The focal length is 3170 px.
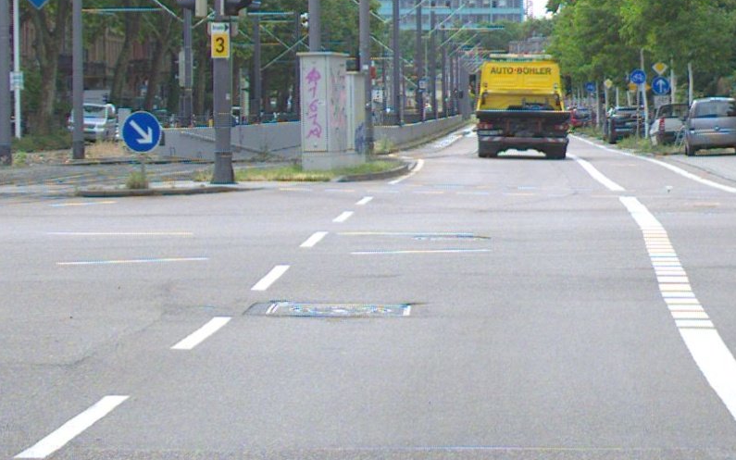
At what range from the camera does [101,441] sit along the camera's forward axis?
13.8 m

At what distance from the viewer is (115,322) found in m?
21.1

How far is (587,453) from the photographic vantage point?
1343 cm

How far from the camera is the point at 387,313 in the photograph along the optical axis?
73.5 feet

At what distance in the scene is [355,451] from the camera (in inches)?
528

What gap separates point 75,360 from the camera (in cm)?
1787

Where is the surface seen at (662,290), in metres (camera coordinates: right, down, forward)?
(2.32, 0.47, 24.94)

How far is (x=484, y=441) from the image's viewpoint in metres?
13.9

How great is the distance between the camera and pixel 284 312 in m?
22.4

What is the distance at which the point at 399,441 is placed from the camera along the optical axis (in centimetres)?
1381
